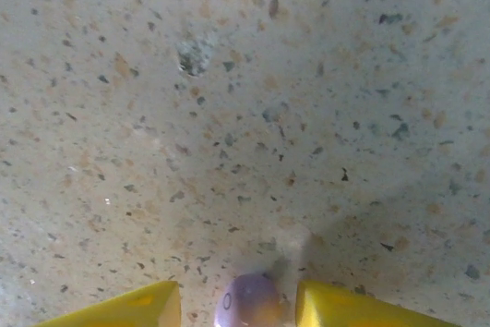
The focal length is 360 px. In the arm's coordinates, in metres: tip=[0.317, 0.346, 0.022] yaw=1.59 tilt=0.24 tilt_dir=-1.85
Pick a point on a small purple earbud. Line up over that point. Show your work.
Small purple earbud: at (247, 313)
Where the gripper would land: (237, 298)
Gap right in the image ≈ 0.004 m
Gap up in the image ≈ 0.002 m
Image right, in the arm's axes = (cos(yaw), sin(yaw)) = (cos(1.59), sin(1.59)) = (-0.019, 1.000)
Image up, in the arm's axes = (-sin(yaw), cos(yaw)) = (-1.000, -0.019)
Move = gap right × image right + gap up × image up = 0.004 × (-0.019, 1.000) + 0.002 × (-1.000, -0.019) = (-0.002, 0.004) m
Target = tip + move = (0.317, 0.346) + (-0.002, 0.004) = (0.315, 0.350) m
Distance to move = √((-0.002)² + 0.004²) = 0.004 m
Lined up already (within 0.02 m)? 0.004 < 0.02, so yes
